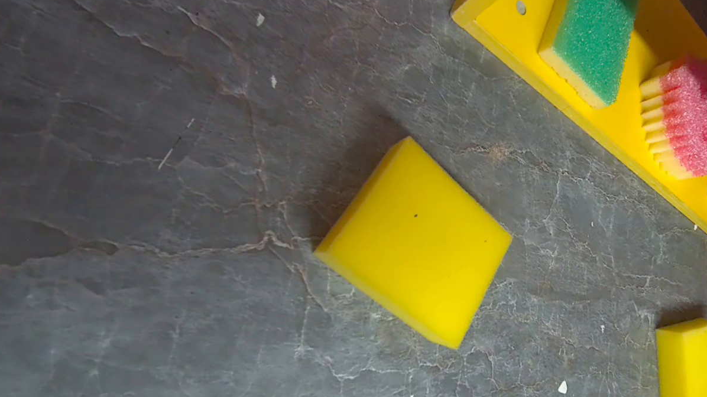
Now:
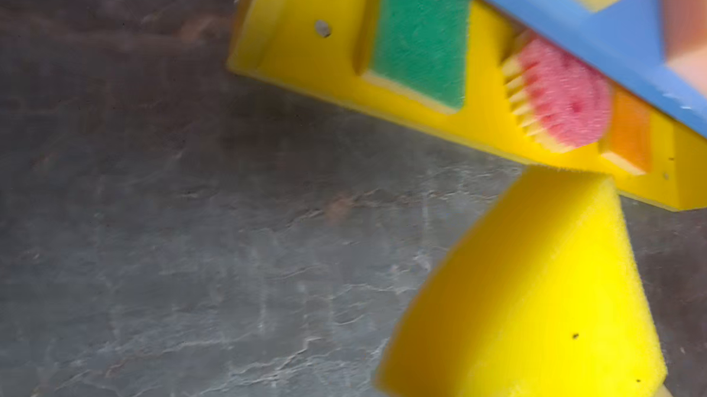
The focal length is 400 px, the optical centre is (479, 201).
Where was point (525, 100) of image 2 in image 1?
[659, 118]
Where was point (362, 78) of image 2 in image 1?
[541, 55]
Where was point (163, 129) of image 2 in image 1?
[401, 44]
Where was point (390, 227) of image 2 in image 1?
[531, 186]
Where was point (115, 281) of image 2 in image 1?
[348, 142]
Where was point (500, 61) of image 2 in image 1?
[641, 81]
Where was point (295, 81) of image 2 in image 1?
[495, 40]
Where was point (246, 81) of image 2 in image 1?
[459, 30]
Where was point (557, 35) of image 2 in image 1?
out of view
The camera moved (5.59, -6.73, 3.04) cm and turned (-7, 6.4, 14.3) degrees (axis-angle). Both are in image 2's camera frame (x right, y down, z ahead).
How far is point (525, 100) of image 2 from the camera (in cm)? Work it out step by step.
In image 1: (659, 118)
Lens distortion: small
Without the rotation = (659, 118) rotated by (7, -6.4, -14.3) degrees = (582, 33)
Shift in y = 33 − 100 = -67 px
Pixels from centre = 33 − 201 = -168 px
Depth = (focal length × move down − pixels from centre × move ahead) / shift = (400 × (-6.73) − (-168) × 3.04) / (-67) = (-2692 − (-510.72)) / (-67) = -2181.28 / (-67) = 32.6 cm
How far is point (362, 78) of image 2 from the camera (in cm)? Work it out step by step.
In image 1: (541, 55)
Lens distortion: small, but non-square pixels can throw off triangulation
Depth by eye ≈ 25.1 cm
